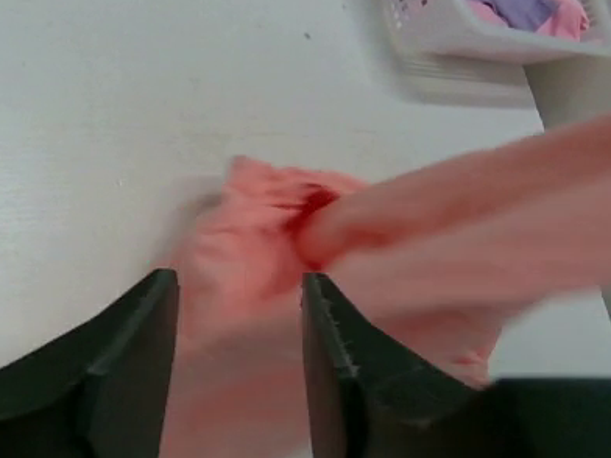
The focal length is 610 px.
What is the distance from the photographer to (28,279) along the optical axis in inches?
13.53

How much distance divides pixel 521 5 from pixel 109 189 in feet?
1.900

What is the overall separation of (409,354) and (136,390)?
0.046 m

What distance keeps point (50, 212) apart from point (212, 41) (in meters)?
0.203

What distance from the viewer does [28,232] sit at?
0.350 metres

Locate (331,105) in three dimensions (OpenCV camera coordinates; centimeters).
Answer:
(2.3, -11.2, 55.4)

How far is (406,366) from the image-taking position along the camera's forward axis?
89 millimetres

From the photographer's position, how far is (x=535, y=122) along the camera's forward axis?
799 mm

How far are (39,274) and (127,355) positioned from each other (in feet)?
0.931

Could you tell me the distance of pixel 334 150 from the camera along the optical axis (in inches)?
21.29

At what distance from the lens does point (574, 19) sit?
30.01 inches

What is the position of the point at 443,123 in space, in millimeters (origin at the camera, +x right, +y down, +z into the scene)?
(147, -113, 664)

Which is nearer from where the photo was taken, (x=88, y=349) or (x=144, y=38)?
(x=88, y=349)

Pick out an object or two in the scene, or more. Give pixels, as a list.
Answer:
- white mesh basket (459, 31)

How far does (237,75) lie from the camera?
0.491m

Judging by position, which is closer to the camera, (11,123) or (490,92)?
(11,123)

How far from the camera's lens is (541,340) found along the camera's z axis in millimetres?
674

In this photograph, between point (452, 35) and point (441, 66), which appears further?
point (441, 66)
